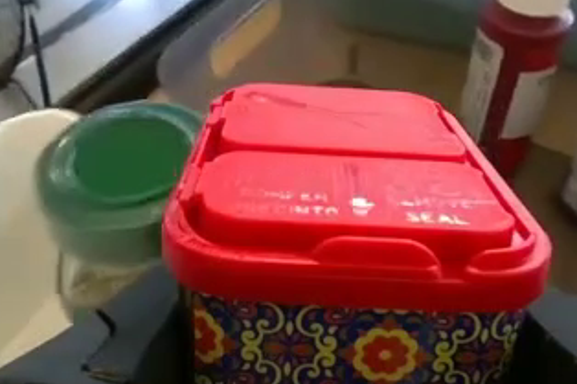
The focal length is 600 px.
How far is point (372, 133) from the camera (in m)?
0.09
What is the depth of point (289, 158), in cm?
8.3
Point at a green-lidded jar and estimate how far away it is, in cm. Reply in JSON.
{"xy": [111, 162], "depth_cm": 13.8}
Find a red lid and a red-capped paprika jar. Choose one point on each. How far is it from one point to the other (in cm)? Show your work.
Red lid: at (344, 206), depth ≈ 7.2 cm
Red-capped paprika jar: at (357, 247), depth ≈ 6.6 cm
Offset across the image ≈ 0.4 cm
Depth offset = 7.2 - 6.6 = 0.6 cm
Total distance = √(offset across the image² + depth offset²) = √(0.4² + 0.6²) = 0.7 cm
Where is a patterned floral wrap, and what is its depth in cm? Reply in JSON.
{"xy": [311, 364], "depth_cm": 7.1}
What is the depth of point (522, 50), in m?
0.23
